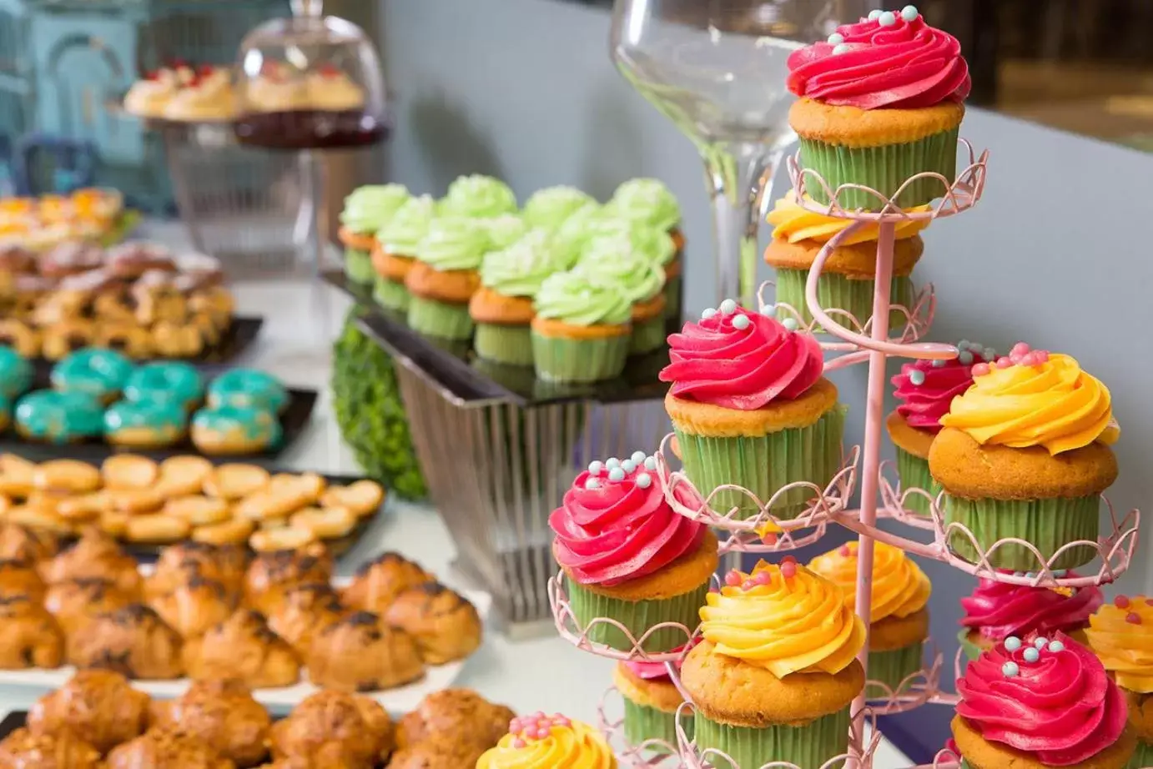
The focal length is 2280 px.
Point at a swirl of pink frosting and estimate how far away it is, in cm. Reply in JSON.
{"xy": [881, 66], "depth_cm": 89.3}
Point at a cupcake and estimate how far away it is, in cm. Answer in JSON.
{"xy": [1026, 460], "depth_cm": 88.5}
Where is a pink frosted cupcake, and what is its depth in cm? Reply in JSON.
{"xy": [630, 555], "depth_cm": 95.1}
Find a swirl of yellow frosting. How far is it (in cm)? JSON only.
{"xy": [1035, 407], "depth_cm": 88.1}
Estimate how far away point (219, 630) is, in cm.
126.5
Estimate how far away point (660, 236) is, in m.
1.383
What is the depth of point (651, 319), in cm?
133.8
